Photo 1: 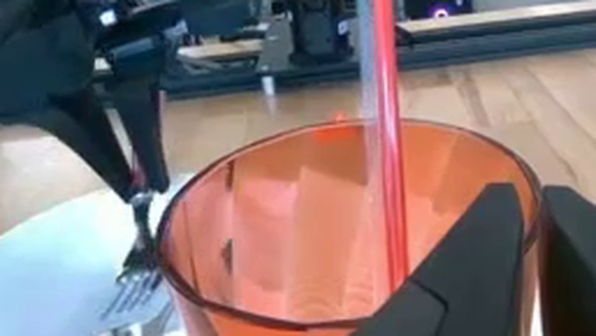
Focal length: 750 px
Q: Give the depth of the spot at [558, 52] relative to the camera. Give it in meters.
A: 0.765 metres
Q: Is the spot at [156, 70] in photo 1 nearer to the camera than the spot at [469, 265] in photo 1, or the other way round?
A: The spot at [469, 265] in photo 1
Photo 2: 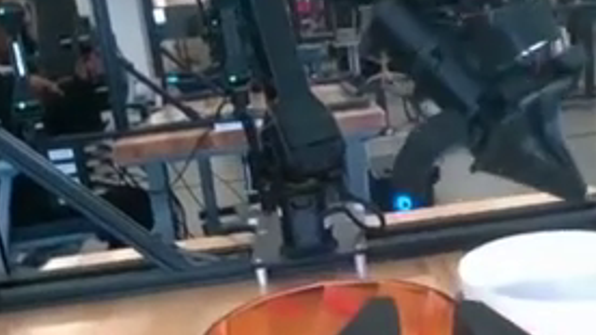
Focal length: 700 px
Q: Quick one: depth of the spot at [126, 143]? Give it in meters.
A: 2.336 metres
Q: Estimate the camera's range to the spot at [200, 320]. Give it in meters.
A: 0.712 metres
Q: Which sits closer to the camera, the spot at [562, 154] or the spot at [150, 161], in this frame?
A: The spot at [562, 154]
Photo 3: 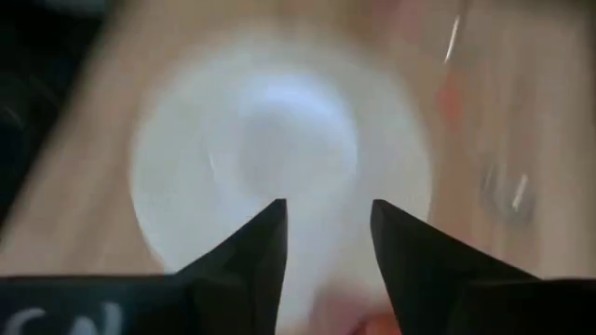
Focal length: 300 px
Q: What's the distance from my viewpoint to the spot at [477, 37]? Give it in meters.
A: 0.523 metres
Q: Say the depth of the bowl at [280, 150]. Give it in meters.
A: 0.394 metres
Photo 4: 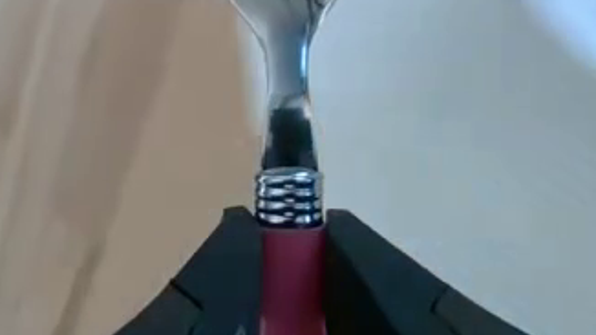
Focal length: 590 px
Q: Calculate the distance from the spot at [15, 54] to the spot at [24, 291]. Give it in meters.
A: 0.145 metres
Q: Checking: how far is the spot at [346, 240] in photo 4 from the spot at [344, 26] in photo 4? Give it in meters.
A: 0.174 metres
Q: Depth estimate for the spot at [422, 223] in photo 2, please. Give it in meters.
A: 0.861 metres
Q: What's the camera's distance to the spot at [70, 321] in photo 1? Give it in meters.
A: 0.451 metres
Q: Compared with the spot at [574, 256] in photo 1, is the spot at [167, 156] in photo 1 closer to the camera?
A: No
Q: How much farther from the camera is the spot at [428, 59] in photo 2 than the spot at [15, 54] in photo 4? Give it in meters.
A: 0.178 metres
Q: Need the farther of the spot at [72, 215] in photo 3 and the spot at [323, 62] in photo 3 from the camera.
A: The spot at [323, 62] in photo 3
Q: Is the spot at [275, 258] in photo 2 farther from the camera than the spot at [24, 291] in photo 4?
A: Yes
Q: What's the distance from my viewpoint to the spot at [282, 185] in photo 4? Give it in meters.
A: 0.096 metres
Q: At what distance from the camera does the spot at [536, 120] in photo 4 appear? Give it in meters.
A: 0.222 metres
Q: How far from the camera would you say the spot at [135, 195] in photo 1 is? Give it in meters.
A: 0.435 metres
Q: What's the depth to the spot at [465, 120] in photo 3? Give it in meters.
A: 0.461 metres
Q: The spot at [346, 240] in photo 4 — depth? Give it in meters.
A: 0.090 metres
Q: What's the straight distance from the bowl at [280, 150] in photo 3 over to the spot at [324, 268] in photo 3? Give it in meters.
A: 0.157 metres
